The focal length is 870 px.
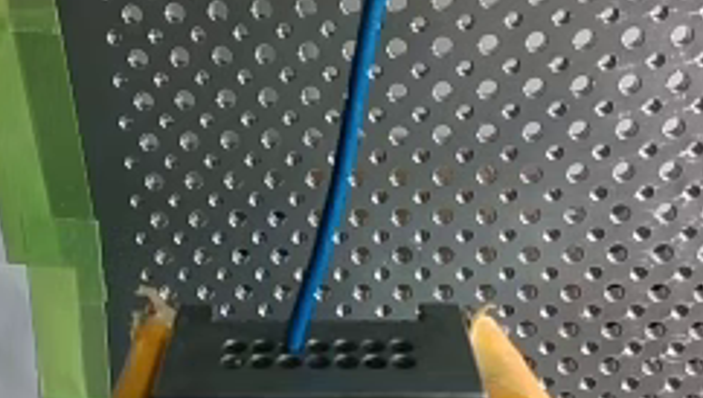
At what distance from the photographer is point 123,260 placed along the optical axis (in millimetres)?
439

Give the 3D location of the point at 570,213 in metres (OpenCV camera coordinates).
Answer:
(0.103, 0.007, 0.419)

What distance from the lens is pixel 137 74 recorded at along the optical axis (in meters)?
0.406

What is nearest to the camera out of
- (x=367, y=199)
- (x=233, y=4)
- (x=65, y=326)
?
(x=233, y=4)

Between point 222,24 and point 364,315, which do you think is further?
point 364,315

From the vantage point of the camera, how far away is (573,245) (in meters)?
0.420

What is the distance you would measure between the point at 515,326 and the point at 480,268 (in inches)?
1.42

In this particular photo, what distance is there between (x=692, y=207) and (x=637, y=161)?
3.4 cm

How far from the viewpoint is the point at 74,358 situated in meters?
0.461

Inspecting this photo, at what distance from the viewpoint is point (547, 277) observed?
0.428 meters

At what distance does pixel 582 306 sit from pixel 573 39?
0.129 m

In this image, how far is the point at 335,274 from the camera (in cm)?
43.4

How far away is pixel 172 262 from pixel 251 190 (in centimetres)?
5.8

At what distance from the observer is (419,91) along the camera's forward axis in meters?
0.400

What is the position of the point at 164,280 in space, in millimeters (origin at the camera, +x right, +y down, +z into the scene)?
(-96, 42, 441)

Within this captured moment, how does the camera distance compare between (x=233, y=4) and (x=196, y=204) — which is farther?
(x=196, y=204)

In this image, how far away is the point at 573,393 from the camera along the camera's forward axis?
1.464 ft
